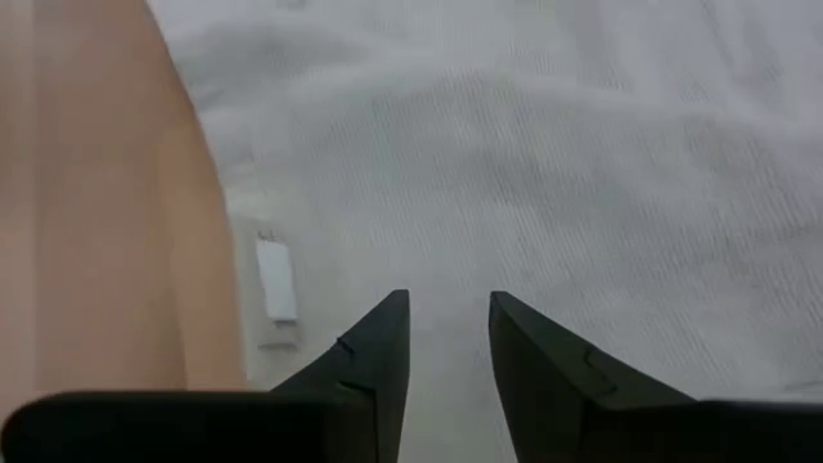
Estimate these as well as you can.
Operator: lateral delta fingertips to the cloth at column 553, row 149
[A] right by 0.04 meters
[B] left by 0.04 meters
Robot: [A]
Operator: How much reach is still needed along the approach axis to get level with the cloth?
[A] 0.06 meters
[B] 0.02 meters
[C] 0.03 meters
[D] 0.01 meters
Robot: [A]
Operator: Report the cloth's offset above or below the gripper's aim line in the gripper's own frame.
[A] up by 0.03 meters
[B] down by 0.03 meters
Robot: [A]
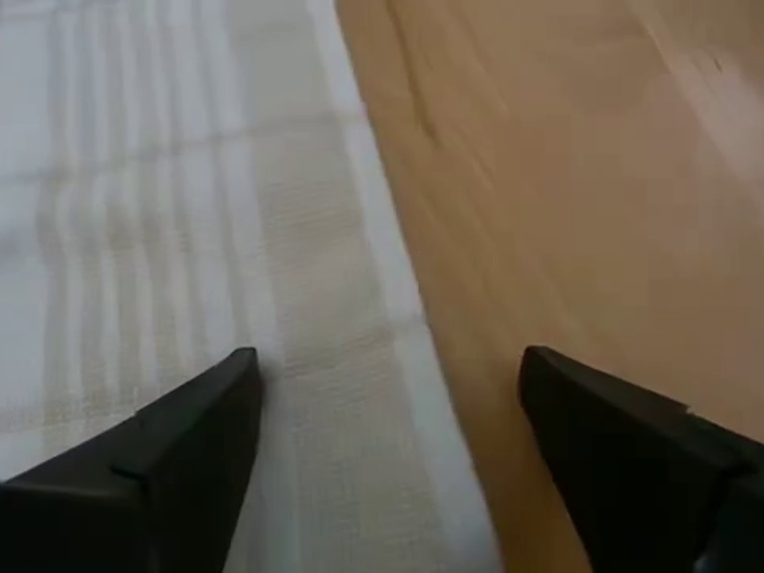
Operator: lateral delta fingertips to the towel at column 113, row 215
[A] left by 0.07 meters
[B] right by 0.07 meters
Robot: [A]
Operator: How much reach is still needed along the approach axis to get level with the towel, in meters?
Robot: 0.03 meters
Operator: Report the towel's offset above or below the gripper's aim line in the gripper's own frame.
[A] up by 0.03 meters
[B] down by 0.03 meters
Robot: [A]
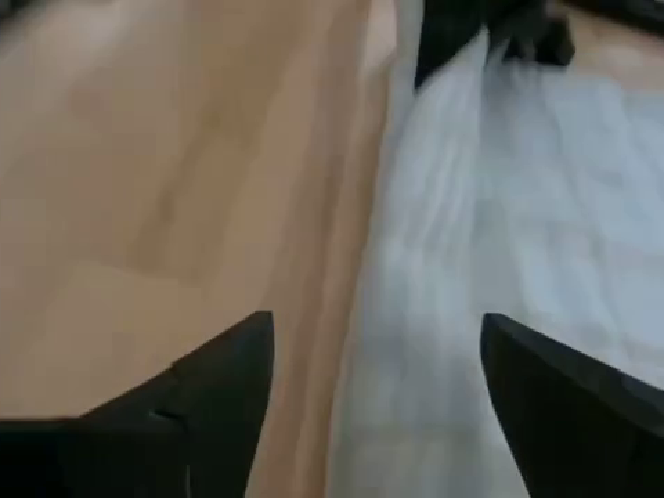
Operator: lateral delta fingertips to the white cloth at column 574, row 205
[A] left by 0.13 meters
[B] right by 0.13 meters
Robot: [B]
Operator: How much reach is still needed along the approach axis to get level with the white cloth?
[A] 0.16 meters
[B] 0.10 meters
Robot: [A]
